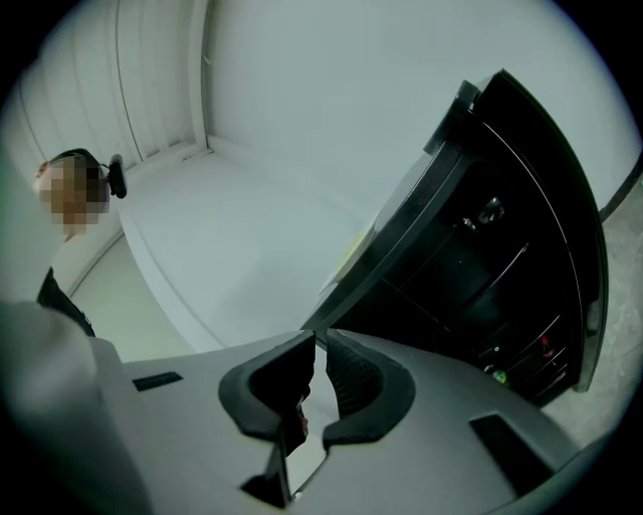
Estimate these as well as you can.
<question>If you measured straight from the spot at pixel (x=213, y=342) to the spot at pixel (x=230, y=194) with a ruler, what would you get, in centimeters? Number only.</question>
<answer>96.7</answer>
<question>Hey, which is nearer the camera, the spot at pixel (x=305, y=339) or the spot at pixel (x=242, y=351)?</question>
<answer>spot at pixel (x=242, y=351)</answer>
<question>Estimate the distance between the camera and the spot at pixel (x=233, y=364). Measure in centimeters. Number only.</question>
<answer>5.5</answer>
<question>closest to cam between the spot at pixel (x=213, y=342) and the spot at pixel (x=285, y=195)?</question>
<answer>spot at pixel (x=213, y=342)</answer>
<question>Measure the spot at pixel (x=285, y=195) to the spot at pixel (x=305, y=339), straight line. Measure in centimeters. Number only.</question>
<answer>115.9</answer>
